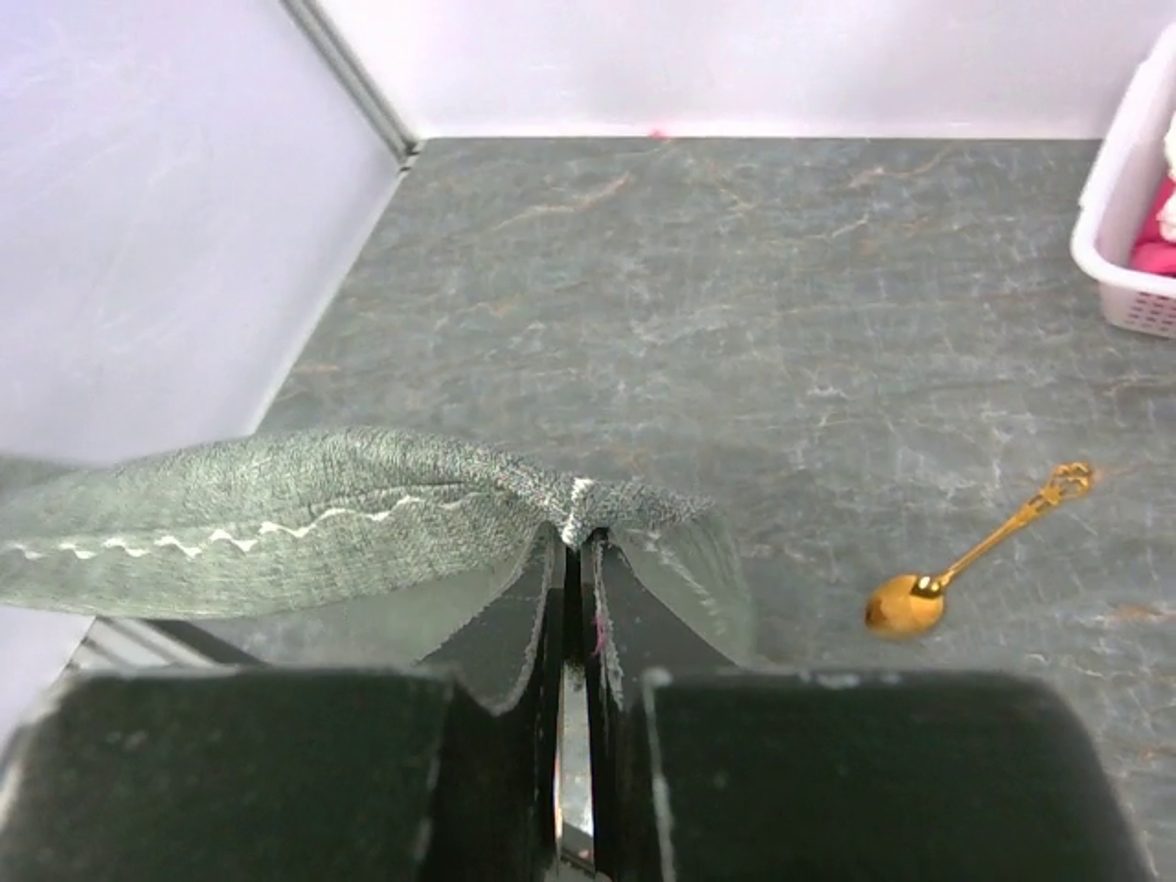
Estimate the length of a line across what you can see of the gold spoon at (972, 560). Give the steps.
True size ≈ 19.7 cm
Edges: (871, 629), (1092, 480)
Apparent size = √((1092 − 871)² + (629 − 480)²) = 267 px
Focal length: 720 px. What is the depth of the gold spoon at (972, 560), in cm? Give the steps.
Depth = focal length × true size ÷ apparent size = 720 × 19.7 ÷ 267 = 53.1 cm
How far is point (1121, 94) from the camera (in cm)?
61.3
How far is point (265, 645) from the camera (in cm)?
71.7
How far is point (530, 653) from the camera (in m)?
0.08
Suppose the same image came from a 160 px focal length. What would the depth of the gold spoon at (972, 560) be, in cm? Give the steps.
Depth = focal length × true size ÷ apparent size = 160 × 19.7 ÷ 267 = 11.8 cm
